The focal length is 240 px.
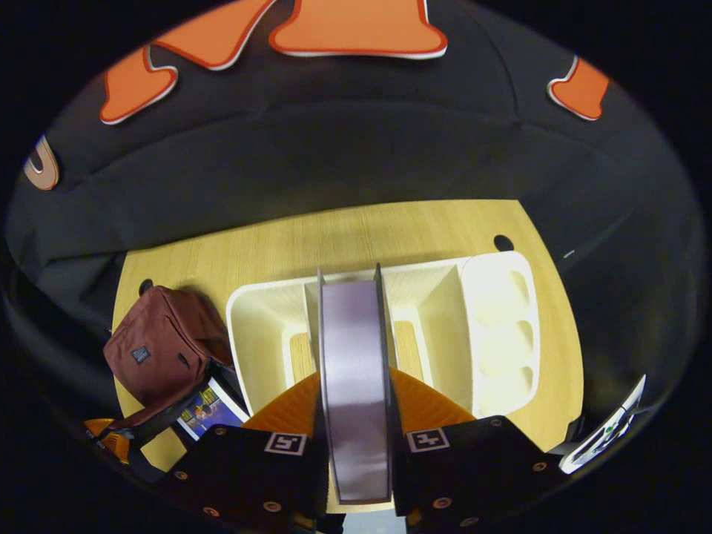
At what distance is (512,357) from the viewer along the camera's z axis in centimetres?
21.4

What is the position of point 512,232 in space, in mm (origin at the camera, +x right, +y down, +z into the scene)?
(370, -95, 470)

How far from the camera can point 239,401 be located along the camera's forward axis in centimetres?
27.7

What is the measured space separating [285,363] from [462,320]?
0.912ft

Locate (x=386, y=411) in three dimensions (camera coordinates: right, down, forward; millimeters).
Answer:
(17, 86, 103)

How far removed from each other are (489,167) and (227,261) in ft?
1.815

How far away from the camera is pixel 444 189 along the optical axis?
425mm

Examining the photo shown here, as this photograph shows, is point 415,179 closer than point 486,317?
No

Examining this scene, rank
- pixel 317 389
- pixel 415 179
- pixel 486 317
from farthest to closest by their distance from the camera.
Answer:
1. pixel 415 179
2. pixel 486 317
3. pixel 317 389

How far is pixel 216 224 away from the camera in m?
0.435

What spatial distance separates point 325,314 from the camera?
141mm

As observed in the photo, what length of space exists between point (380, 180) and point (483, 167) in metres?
0.191

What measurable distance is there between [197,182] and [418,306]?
0.418 meters

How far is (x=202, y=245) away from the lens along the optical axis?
1.538ft

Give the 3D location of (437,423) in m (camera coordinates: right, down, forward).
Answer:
(0.035, 0.074, 0.075)

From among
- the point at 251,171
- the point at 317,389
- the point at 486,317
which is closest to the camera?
the point at 317,389

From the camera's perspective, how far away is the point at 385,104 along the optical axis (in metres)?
0.210

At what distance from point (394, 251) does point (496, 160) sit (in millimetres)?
277

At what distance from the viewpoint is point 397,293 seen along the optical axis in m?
0.290

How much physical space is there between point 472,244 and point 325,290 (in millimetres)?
410

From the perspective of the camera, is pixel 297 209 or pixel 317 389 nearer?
pixel 317 389

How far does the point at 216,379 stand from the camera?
0.919 ft

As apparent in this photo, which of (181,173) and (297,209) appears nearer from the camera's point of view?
(181,173)
